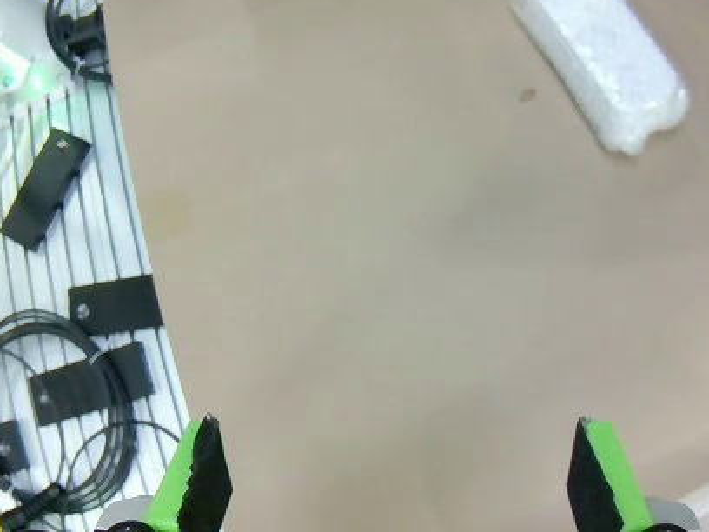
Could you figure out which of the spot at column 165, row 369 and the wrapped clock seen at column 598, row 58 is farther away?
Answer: That's the spot at column 165, row 369.
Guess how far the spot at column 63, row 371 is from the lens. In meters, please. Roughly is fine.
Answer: The camera is 0.65 meters from the spot at column 63, row 371.
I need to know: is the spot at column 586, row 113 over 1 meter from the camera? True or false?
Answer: False
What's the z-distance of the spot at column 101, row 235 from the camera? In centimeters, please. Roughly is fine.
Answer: I'd say 70 centimeters.
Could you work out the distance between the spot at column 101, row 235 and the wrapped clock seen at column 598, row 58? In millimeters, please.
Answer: Roughly 562 millimeters in a straight line.
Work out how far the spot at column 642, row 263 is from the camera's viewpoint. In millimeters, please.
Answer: Roughly 477 millimeters from the viewpoint.
